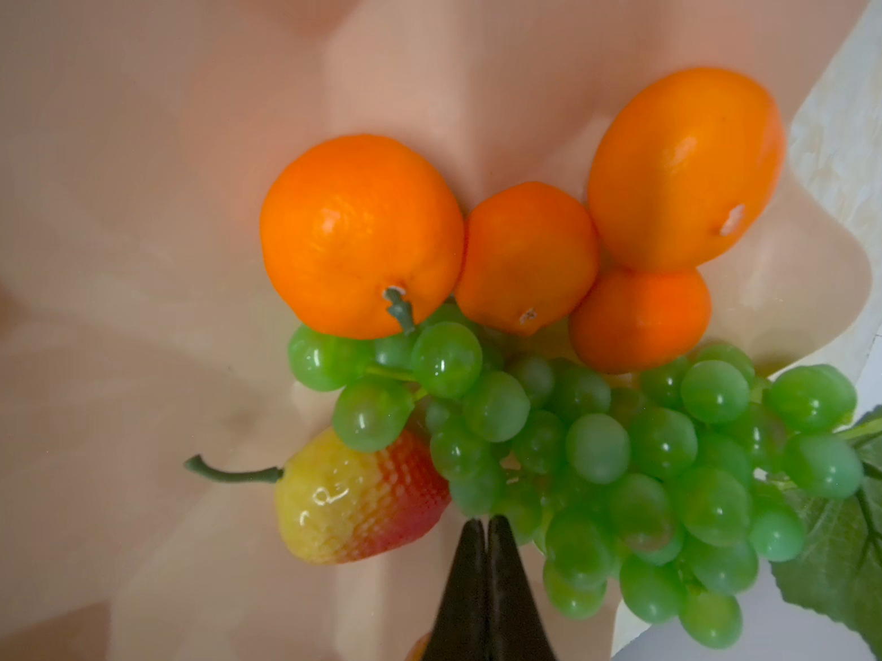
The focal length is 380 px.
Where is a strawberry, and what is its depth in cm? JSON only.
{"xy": [357, 504], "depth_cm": 10.1}
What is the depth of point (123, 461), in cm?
8.5
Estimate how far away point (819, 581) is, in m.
0.127
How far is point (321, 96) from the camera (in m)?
0.079
